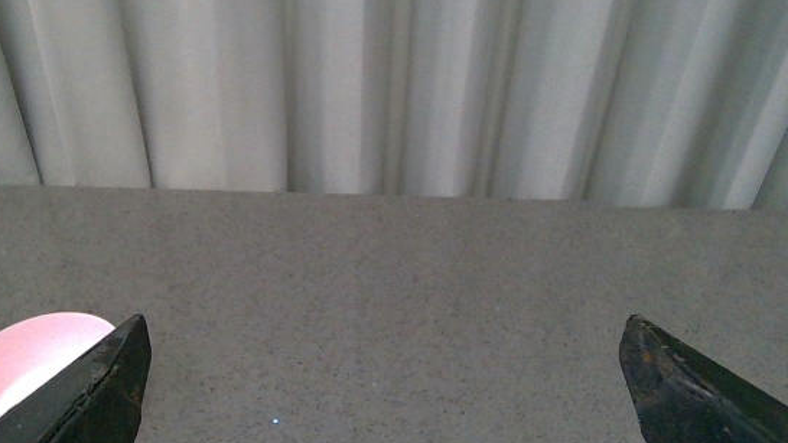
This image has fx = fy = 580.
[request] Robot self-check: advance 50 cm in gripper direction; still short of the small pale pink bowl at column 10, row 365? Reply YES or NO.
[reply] NO
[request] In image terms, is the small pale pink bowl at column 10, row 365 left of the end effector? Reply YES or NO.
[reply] YES
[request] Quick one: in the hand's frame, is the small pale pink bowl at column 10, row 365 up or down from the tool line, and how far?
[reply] 26.3 cm down
